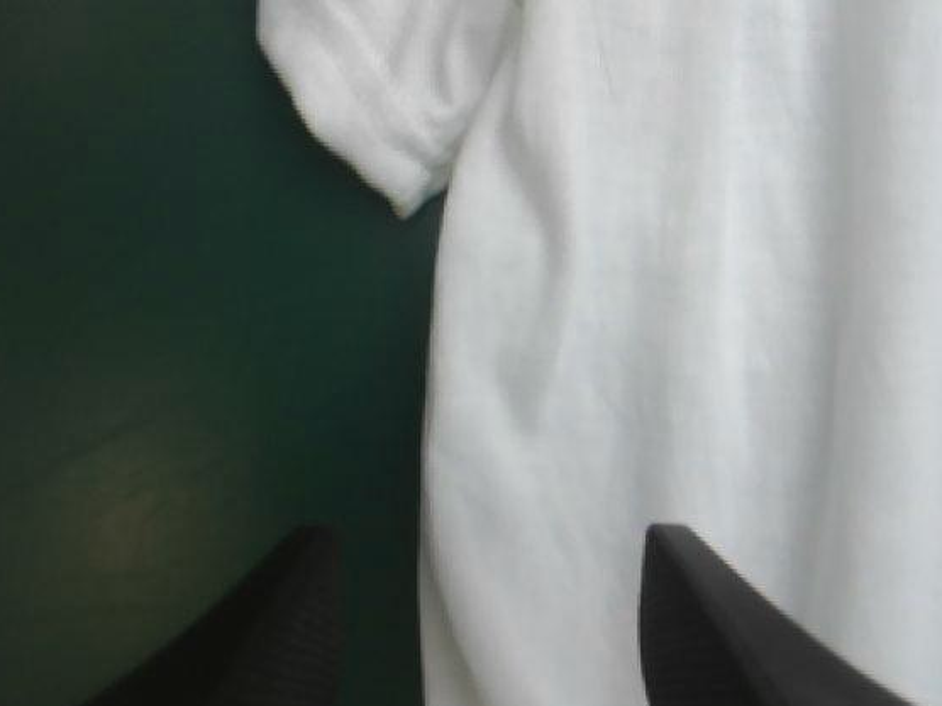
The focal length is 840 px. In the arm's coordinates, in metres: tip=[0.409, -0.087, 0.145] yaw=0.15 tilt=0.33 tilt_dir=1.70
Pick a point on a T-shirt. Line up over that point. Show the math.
T-shirt: pixel (737, 270)
Where the gripper would land: (493, 505)
Offset right in the image ≈ 0.053 m
Offset up in the image ≈ 0.049 m
Image right, in the arm's axes = (cos(yaw), sin(yaw)) = (cos(0.15), sin(0.15)) = (0.989, 0.149)
Image up, in the arm's axes = (-sin(yaw), cos(yaw)) = (-0.149, 0.989)
Move = offset right * image right + offset up * image up = 0.053 * (0.989, 0.149) + 0.049 * (-0.149, 0.989) = (0.045, 0.056) m
Target = tip + move = (0.409, -0.087) + (0.045, 0.056) = (0.454, -0.031) m
Length of the move = sqrt(0.045^2 + 0.056^2) = 0.072 m
Lined up to begin with (within 0.02 m)? 0.072 >= 0.02, so no
